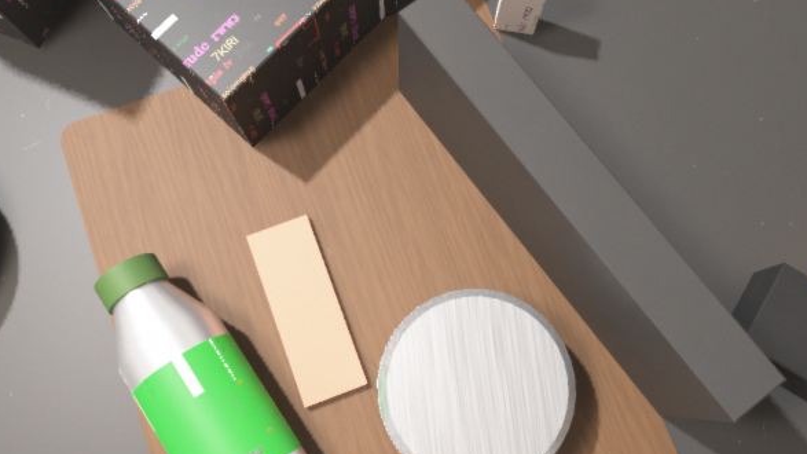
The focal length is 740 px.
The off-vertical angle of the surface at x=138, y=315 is 66°.
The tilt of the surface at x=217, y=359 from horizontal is 46°.
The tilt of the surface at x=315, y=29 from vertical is 0°.
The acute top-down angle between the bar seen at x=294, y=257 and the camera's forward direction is 21°.
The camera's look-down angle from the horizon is 77°.
